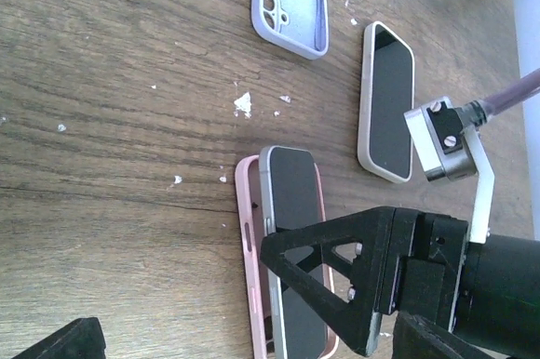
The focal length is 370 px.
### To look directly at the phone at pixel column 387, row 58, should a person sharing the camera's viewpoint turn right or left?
right

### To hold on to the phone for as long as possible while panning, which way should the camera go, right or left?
right

